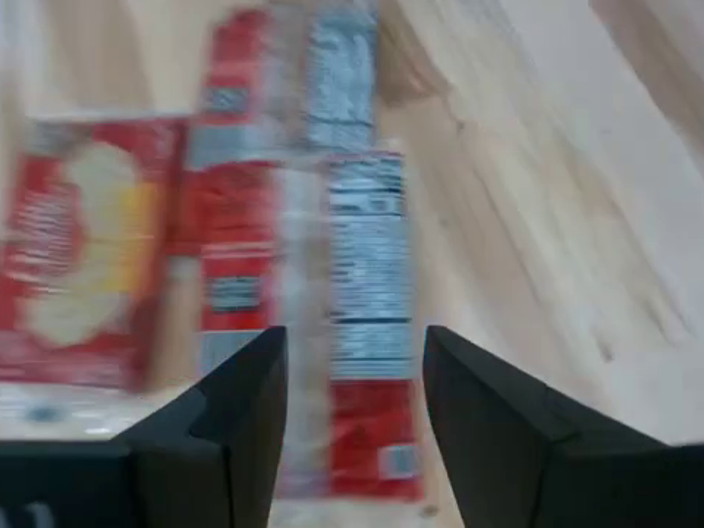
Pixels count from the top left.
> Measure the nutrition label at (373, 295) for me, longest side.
The span of the nutrition label at (373, 295) along its longest direction is 0.112 m.
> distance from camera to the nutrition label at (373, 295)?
The nutrition label at (373, 295) is at a depth of 0.217 m.
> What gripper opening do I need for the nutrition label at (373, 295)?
A gripper closing on the nutrition label at (373, 295) needs an opening of about 0.035 m.
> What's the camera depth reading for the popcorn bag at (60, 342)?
The distance between the camera and the popcorn bag at (60, 342) comes out to 0.246 m.
